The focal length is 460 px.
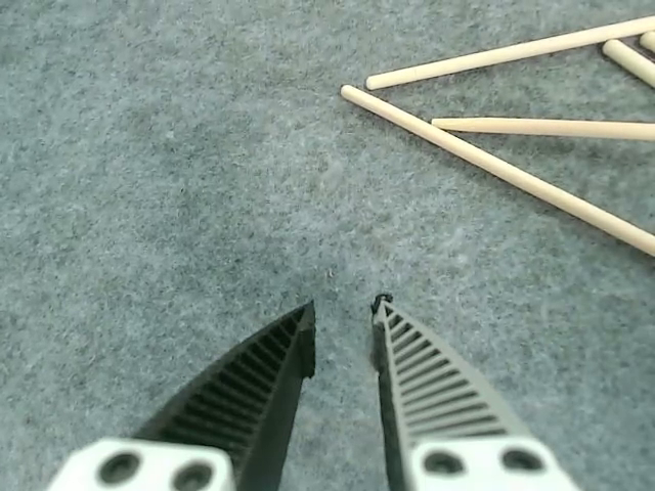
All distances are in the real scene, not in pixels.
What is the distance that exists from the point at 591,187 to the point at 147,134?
18.2 centimetres

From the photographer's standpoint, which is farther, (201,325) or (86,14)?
(86,14)

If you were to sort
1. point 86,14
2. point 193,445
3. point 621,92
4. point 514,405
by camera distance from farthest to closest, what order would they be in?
point 86,14, point 621,92, point 514,405, point 193,445

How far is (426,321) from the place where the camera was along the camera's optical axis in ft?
0.518

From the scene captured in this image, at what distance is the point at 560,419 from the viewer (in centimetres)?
14.1

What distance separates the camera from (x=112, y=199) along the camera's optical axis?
204 mm

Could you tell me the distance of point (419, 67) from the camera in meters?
0.186

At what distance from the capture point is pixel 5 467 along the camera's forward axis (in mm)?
176

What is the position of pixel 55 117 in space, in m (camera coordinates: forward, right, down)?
(0.226, -0.133, -0.062)

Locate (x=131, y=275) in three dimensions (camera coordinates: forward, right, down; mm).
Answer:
(190, -80, 13)

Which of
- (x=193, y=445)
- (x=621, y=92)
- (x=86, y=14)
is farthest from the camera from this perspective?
(x=86, y=14)

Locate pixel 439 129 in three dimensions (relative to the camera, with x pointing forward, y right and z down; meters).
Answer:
(0.174, 0.042, -0.043)

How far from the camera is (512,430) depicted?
77 mm

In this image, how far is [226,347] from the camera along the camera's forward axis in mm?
172

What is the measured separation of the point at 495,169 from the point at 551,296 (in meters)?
0.047

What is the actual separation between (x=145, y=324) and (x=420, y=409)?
131 mm

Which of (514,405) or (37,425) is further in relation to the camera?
(37,425)

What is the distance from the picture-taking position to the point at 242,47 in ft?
0.700

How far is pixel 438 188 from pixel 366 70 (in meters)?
0.062

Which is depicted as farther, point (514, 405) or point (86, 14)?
point (86, 14)

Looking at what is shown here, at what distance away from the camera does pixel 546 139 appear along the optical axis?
6.59 inches

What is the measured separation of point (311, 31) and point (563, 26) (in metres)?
0.103

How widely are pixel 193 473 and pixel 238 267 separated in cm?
11.2
